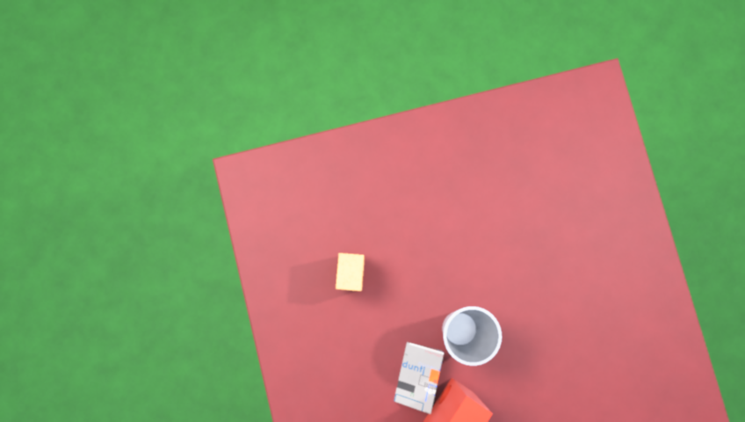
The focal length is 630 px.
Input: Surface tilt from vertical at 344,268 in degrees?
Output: 90 deg
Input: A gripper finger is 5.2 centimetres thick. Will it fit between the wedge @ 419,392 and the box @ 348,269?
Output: yes
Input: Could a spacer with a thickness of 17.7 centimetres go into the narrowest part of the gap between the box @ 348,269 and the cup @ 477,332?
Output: no
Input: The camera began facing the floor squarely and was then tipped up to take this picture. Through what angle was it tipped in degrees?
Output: 6 deg
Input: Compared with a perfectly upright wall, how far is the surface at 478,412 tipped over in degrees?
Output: 90 deg
